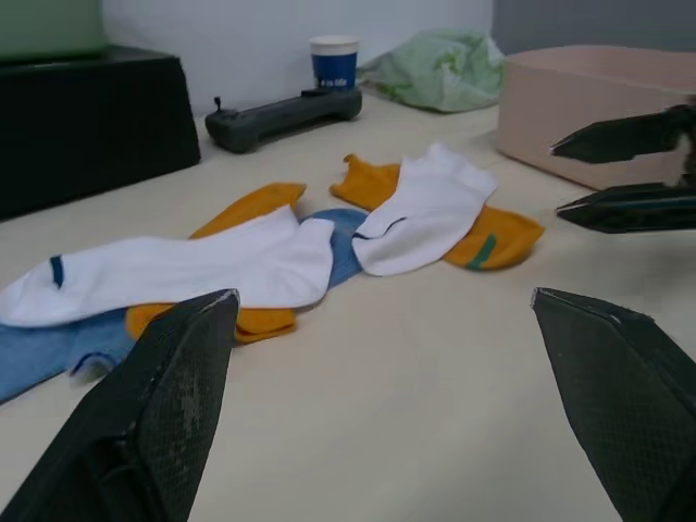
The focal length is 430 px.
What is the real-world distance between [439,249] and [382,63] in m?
0.476

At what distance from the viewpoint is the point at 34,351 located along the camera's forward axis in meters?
0.242

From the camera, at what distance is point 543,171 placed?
17.33 inches

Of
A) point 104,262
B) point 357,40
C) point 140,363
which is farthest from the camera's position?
point 357,40

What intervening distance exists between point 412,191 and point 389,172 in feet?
0.166

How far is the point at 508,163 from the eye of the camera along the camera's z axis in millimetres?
461

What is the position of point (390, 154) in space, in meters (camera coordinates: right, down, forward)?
(0.048, -0.120, 0.497)

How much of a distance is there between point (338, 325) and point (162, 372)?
20.1 centimetres

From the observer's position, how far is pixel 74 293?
0.274 metres

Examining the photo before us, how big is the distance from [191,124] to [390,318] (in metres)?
0.327

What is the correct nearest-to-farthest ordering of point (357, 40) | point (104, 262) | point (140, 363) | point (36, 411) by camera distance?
point (140, 363) < point (36, 411) < point (104, 262) < point (357, 40)

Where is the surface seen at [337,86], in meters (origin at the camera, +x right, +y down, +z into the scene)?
(-0.017, -0.264, 0.656)

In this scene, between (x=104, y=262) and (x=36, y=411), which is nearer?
(x=36, y=411)

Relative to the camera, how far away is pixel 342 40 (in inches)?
25.69

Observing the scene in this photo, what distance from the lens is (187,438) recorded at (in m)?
0.071

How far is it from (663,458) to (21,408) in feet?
0.878

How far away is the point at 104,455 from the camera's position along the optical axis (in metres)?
0.055

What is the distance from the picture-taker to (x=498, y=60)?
2.078 ft

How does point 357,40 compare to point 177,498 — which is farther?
point 357,40

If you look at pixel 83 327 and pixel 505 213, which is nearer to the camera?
pixel 83 327

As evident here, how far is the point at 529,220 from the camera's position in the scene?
330 mm

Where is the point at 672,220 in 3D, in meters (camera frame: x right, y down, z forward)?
(0.171, -0.021, 0.225)

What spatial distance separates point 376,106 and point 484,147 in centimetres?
23.2
